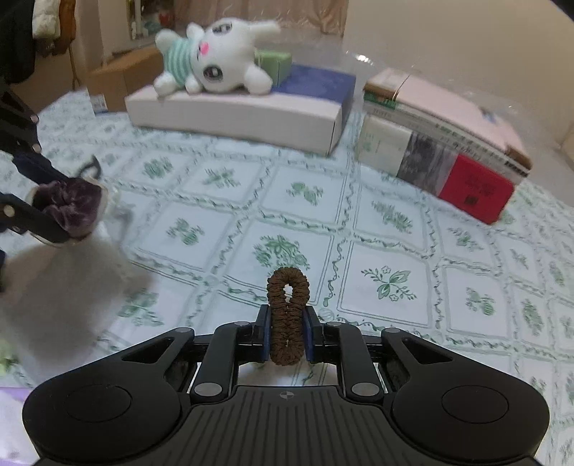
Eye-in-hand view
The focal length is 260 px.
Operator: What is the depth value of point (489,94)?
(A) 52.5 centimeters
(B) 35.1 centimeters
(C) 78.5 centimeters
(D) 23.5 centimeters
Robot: C
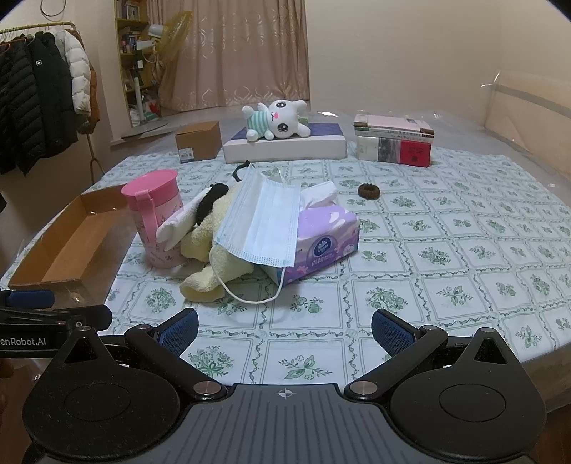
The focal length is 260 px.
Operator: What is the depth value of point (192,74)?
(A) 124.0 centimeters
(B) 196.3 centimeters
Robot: B
